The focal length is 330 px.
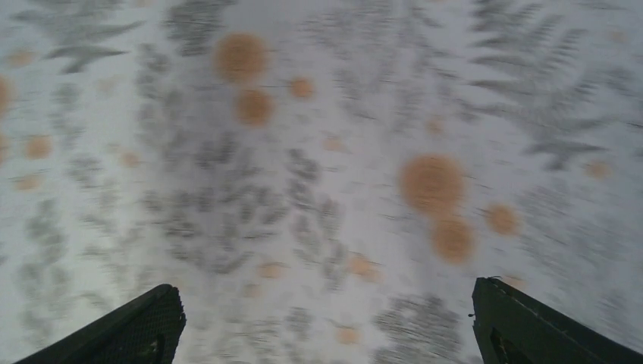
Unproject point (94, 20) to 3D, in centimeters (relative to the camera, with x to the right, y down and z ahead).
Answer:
(-17.9, -12.9, 25.3)

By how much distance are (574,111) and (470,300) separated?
16.2 centimetres

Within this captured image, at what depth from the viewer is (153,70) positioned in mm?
247

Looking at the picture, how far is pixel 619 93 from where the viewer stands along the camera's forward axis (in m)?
0.243

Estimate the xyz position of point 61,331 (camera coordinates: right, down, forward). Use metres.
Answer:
(-0.179, 0.100, 0.220)

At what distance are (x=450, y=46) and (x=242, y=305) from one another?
0.245m

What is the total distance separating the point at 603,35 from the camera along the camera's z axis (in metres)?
0.250

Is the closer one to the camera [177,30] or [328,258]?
[328,258]

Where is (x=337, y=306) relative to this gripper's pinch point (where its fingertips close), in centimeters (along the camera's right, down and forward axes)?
(0.8, 4.9, 12.7)

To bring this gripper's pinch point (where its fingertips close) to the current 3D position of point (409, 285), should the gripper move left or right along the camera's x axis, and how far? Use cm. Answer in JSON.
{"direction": "right", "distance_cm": 5.8}

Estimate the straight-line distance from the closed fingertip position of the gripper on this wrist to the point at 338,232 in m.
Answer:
0.134

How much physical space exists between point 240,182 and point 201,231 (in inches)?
1.74

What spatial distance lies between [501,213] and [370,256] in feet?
0.325

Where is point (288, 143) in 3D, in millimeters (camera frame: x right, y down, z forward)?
(-25, -30, 238)

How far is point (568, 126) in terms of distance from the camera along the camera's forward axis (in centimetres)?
24.0

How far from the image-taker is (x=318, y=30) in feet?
0.824

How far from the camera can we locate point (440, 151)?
23.7 cm

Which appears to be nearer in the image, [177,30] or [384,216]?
[384,216]

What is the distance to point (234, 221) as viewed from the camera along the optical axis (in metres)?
0.231

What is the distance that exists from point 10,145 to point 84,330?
0.841ft

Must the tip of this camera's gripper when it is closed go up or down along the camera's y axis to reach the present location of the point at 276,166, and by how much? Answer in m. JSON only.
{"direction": "up", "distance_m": 0.047}

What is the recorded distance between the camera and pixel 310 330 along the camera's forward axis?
220 millimetres

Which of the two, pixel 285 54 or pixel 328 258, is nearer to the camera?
pixel 328 258

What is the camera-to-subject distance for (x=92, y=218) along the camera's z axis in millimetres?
231

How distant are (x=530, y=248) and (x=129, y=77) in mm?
320
